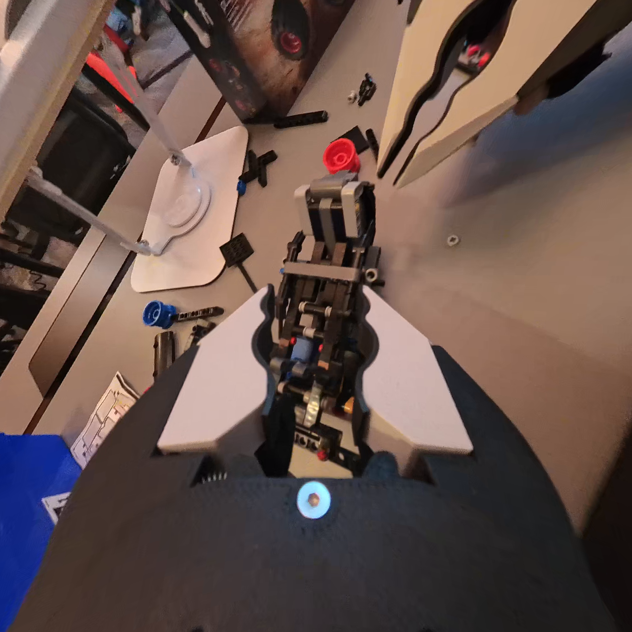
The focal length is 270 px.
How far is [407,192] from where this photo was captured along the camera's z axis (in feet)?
0.748

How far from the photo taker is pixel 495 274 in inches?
7.20

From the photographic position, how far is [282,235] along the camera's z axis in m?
0.274

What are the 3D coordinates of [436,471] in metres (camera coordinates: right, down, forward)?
(0.026, 0.034, 0.057)

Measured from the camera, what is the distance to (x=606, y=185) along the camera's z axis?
17.0 cm

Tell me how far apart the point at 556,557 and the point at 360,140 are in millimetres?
304

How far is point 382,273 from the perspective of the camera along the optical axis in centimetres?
21.7

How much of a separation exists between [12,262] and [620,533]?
2.173m

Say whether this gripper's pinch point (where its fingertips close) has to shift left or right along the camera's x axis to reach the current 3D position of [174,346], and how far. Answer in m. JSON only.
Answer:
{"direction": "left", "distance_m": 0.157}

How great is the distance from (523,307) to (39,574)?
0.225m

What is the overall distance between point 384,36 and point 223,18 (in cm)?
17.1

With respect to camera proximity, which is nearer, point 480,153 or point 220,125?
point 480,153

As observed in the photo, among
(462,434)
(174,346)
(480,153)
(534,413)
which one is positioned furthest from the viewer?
(174,346)

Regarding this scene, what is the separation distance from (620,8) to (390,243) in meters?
0.144

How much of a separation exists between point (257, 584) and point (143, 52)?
4.130 meters

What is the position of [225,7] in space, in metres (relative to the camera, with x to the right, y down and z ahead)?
(-0.079, -0.270, 0.232)

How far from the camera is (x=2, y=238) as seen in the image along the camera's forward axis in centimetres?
230.4

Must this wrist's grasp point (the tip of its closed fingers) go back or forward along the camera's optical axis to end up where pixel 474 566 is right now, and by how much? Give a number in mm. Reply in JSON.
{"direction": "back", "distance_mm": 110}

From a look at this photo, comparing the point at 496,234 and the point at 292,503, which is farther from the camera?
the point at 496,234

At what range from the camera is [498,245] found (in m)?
0.187

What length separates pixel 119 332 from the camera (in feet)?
1.133

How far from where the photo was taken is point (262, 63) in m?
0.276

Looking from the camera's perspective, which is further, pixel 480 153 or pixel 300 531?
pixel 480 153

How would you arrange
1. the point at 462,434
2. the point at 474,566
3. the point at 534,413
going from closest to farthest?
1. the point at 474,566
2. the point at 462,434
3. the point at 534,413

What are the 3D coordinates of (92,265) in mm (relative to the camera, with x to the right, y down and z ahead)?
(-358, -81, 425)

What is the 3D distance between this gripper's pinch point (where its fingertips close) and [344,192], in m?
0.059

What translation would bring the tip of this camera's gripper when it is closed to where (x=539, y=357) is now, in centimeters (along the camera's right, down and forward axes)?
(13.5, 4.1, 0.9)
